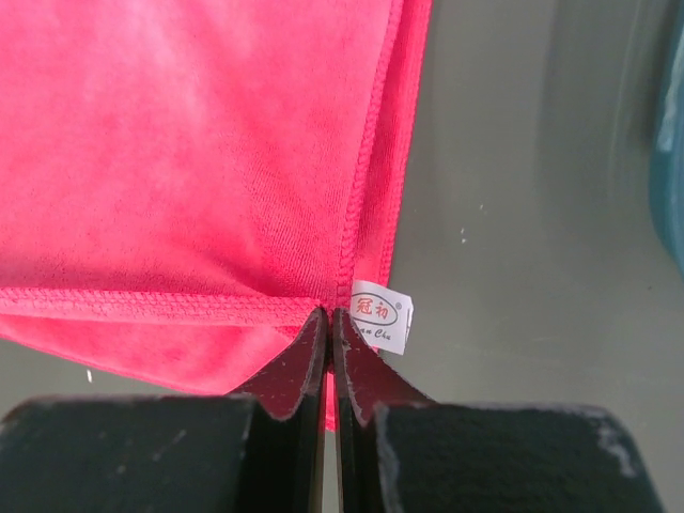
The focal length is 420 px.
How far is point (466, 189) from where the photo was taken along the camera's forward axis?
0.21 metres

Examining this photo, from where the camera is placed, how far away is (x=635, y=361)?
20.8cm

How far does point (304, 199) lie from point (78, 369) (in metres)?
0.20

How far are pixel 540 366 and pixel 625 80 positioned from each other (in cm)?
14.4

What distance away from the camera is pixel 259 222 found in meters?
0.19

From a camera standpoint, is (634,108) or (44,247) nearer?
(634,108)

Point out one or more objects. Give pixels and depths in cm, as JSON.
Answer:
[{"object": "small white label", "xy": [382, 314], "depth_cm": 19.8}]

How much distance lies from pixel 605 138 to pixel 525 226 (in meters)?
0.05

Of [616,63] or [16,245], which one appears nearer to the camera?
[616,63]

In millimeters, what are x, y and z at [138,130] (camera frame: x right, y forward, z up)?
(-108, 221, 69)

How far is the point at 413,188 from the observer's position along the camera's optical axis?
21.5 centimetres

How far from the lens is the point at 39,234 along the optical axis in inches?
8.50

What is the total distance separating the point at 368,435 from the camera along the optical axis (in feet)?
0.14

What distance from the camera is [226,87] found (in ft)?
0.69

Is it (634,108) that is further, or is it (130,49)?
(130,49)

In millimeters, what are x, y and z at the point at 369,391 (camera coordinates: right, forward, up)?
(5, 78, -24)

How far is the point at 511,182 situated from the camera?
20.7cm

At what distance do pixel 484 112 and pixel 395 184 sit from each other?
0.06 m
